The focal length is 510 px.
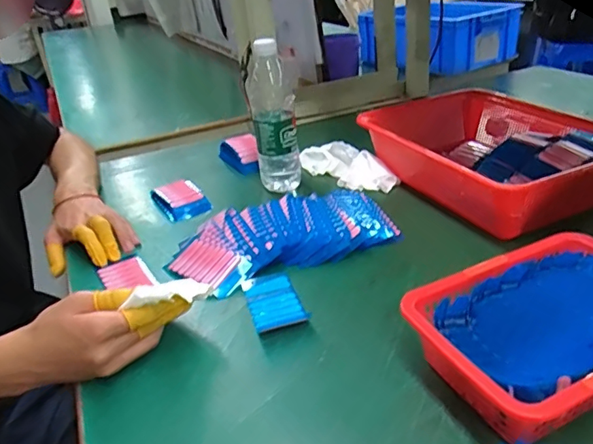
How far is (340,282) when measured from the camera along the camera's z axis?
1.929ft

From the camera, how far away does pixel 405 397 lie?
0.421m

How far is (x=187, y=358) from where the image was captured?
50.1 cm

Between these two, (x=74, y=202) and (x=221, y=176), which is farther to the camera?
(x=221, y=176)

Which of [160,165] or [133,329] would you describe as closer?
[133,329]

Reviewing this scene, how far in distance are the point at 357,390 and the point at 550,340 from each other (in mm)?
161

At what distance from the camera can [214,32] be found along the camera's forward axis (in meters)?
2.211

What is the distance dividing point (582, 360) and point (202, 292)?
1.098 ft

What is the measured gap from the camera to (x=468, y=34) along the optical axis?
135.9cm

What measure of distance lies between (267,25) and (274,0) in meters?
0.314

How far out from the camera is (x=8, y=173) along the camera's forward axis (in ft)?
2.739

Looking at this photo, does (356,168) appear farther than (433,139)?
No

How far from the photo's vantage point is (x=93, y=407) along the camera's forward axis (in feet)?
1.522

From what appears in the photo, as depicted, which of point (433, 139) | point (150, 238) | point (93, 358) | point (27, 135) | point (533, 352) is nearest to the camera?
point (533, 352)

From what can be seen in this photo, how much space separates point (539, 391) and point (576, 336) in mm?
68

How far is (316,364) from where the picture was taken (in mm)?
469

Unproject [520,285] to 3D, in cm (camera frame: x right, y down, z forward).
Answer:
(20.5, 5.8, 45.2)

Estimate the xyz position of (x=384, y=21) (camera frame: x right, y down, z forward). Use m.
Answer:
(0.230, -0.525, 1.319)

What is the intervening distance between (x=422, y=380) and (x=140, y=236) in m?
0.469

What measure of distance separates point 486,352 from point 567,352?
0.194 ft

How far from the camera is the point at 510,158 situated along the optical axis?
667mm

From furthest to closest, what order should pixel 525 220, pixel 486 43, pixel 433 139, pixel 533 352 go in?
pixel 486 43 → pixel 433 139 → pixel 525 220 → pixel 533 352

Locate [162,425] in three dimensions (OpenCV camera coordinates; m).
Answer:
(-0.112, 0.171, 0.435)
